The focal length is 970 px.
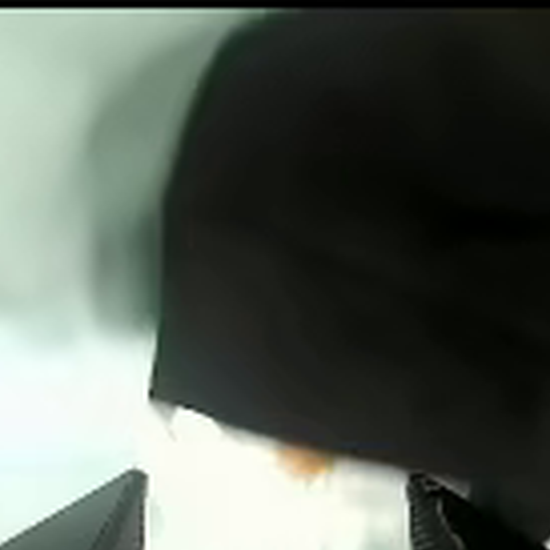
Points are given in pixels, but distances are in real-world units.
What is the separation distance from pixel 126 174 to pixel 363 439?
0.106 metres

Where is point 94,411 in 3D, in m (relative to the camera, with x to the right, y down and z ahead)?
(-0.036, 0.027, 0.193)

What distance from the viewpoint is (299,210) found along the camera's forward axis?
0.197 m

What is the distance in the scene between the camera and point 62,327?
179 mm

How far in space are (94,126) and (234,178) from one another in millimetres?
31

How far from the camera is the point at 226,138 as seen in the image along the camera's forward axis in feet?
0.590

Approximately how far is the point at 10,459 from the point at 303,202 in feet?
0.252

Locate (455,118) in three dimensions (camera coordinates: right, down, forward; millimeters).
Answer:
(39, -33, 209)

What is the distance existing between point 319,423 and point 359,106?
3.15 inches

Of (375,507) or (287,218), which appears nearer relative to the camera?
(287,218)

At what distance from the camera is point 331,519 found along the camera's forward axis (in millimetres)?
263

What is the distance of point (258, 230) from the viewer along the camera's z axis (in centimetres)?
19.4

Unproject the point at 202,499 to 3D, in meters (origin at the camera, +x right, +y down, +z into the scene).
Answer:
(-0.017, 0.053, 0.227)

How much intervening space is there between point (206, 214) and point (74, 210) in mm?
27

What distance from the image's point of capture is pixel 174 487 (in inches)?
8.60

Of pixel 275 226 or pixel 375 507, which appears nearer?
pixel 275 226

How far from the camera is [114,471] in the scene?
0.203 meters

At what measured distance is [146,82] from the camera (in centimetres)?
16.7

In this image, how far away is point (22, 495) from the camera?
0.192 m

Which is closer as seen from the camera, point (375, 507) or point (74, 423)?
point (74, 423)

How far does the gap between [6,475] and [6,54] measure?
82 millimetres
